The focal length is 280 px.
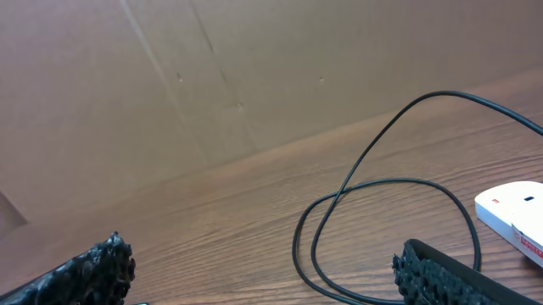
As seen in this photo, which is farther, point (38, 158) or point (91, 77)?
point (38, 158)

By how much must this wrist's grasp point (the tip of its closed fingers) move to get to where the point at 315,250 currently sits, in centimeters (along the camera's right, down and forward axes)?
(5.7, 8.7, 24.2)

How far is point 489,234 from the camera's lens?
268 mm

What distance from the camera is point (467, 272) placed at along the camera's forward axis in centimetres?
6.8

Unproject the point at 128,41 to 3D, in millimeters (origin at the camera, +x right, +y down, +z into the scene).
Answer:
(-306, -239, 596)

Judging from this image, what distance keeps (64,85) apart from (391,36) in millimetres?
746

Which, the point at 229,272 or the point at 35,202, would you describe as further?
the point at 35,202

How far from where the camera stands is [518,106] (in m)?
0.43

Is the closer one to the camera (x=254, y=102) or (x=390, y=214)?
(x=390, y=214)

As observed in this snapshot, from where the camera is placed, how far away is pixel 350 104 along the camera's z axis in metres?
0.60

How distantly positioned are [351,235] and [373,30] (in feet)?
1.31

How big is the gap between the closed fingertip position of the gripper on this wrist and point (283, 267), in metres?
0.26

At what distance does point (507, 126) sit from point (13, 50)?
0.99 metres

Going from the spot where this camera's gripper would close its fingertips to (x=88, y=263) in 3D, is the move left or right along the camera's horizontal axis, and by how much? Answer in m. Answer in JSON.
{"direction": "left", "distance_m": 0.048}

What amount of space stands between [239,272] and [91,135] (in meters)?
0.59

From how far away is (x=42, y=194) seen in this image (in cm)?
82.8

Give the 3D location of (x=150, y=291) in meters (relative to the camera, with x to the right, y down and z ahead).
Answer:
(-0.166, 0.197, 0.383)

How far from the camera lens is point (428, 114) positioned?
51.8 cm

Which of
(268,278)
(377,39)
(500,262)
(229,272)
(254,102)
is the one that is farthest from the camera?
(254,102)

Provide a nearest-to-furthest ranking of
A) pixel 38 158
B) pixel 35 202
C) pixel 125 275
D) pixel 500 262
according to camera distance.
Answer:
pixel 125 275
pixel 500 262
pixel 38 158
pixel 35 202

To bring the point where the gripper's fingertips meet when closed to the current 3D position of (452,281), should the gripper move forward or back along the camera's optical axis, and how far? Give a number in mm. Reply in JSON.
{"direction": "back", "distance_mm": 26}

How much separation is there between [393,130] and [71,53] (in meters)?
0.72

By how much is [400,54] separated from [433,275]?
0.56 metres

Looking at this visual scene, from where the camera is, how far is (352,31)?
534 mm

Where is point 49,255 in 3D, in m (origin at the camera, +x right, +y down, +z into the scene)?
(-0.495, 0.235, 0.616)

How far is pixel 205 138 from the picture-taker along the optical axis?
0.68m

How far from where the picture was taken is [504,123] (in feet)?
1.34
